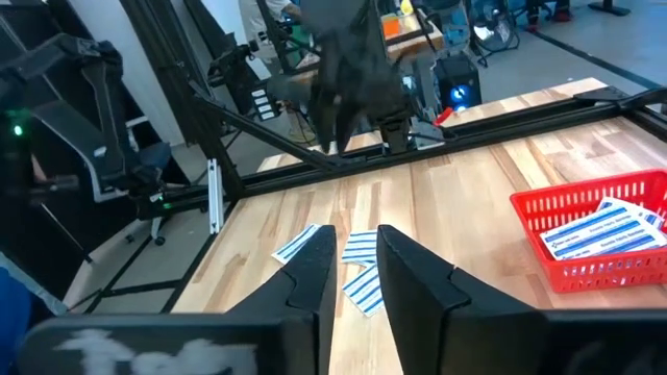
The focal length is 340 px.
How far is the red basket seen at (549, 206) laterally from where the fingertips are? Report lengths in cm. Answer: right 24.4
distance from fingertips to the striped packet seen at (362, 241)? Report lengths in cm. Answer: 40.1
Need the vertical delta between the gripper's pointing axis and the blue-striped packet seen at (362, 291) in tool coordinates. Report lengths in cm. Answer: down 21.8
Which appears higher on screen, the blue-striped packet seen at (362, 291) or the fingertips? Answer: the fingertips
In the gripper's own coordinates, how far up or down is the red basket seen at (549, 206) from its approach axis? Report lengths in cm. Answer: down 10.6
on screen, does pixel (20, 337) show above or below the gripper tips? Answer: below
